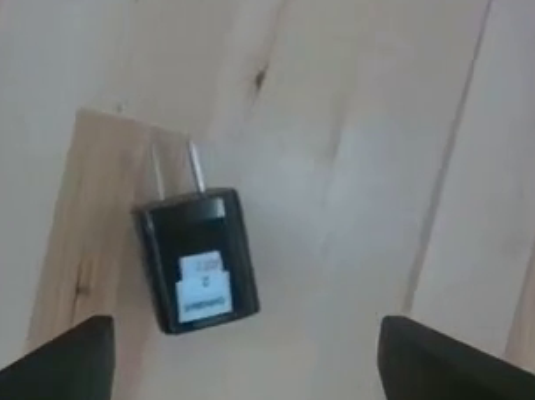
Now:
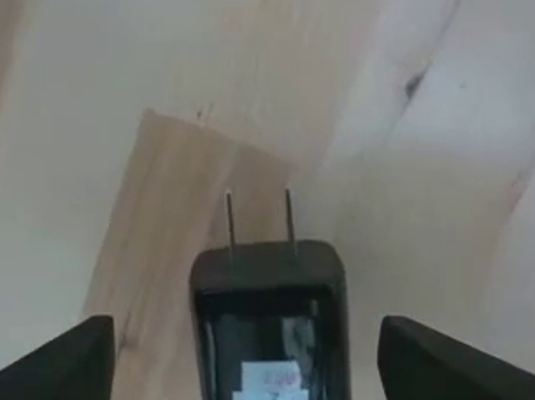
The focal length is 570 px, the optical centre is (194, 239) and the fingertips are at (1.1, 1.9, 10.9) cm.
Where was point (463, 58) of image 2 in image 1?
[288, 63]
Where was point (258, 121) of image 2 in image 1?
[160, 111]
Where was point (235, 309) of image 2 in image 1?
[170, 220]
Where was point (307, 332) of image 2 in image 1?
[221, 228]
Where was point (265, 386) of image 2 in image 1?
[198, 273]
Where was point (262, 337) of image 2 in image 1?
[191, 237]
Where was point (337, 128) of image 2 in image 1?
[215, 110]
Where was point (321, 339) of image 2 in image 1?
[231, 232]
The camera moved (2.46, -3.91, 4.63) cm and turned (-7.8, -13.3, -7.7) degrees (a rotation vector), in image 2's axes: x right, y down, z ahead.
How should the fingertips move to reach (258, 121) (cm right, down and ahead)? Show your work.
Same point in image 1: (160, 111)
Lens distortion: small
With the camera's turn undone = (160, 111) rotated by (7.8, 13.3, 7.7) degrees = (319, 29)
Disparity in y = 29 - 121 = -92 px
Pixels from centre = 29 - 239 = -210 px
Depth = (focal length * move down - pixels from centre * move ahead) / disparity = (570 * (-3.91) - (-210) * 4.63) / (-92) = (-2228.7 - (-972.3)) / (-92) = -1256.4 / (-92) = 13.7 cm
Right of the camera = (x - centre x) * depth / focal length = (258 - 194) * 13.7 / 570 = 1.5 cm
Down from the camera = (y - centre y) * depth / focal length = (121 - 239) * 13.7 / 570 = -2.8 cm
Offset = (right, down, depth) - fingertips = (1.5, -2.8, 13.7) - (1.1, 1.9, 10.9) = (0.4, -4.7, 2.8) cm
Would closing now pinch that exact spot? no
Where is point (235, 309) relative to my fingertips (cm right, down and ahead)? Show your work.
Same point in image 1: (170, 220)
Lens distortion: small
With the camera's turn undone = (170, 220) rotated by (7.8, 13.3, 7.7) degrees = (312, 146)
Disparity in y = 146 - 309 = -163 px
Pixels from centre = 146 - 239 = -93 px
Depth = (focal length * move down - pixels from centre * move ahead) / disparity = (570 * (-3.91) - (-93) * 4.63) / (-163) = (-2228.7 - (-430.59)) / (-163) = -1798.11 / (-163) = 11.0 cm
Right of the camera = (x - centre x) * depth / focal length = (235 - 194) * 11.0 / 570 = 0.8 cm
Down from the camera = (y - centre y) * depth / focal length = (309 - 239) * 11.0 / 570 = 1.4 cm
Offset = (right, down, depth) - fingertips = (0.8, 1.4, 11.0) - (1.1, 1.9, 10.9) = (-0.3, -0.5, 0.1) cm
Would closing now pinch that exact spot? yes
